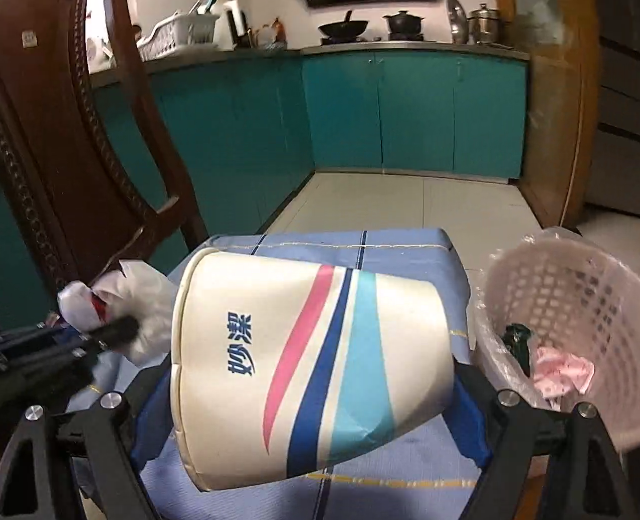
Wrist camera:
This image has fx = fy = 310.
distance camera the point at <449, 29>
About 1.44 metres
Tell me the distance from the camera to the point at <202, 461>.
About 0.07 metres
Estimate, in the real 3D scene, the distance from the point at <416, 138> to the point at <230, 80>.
About 1.07 metres
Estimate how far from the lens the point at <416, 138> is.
About 1.59 metres
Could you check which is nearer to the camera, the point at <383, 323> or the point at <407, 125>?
The point at <383, 323>
